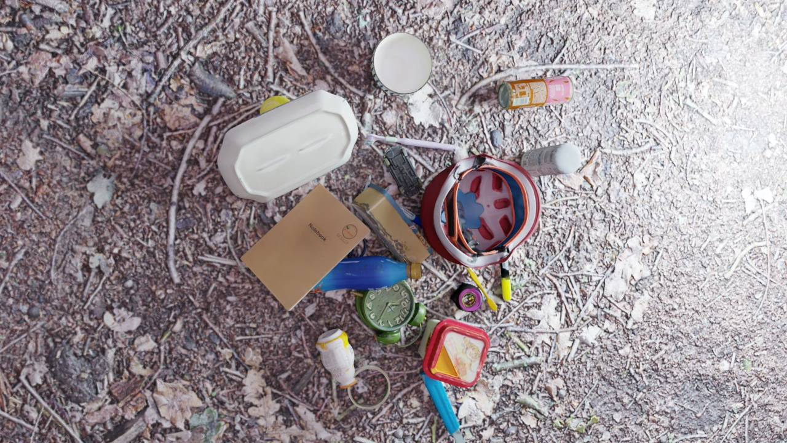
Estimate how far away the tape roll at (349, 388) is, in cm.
111.9
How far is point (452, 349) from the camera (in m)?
1.040
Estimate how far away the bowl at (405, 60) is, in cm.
108.2
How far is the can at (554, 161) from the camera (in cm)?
112.0
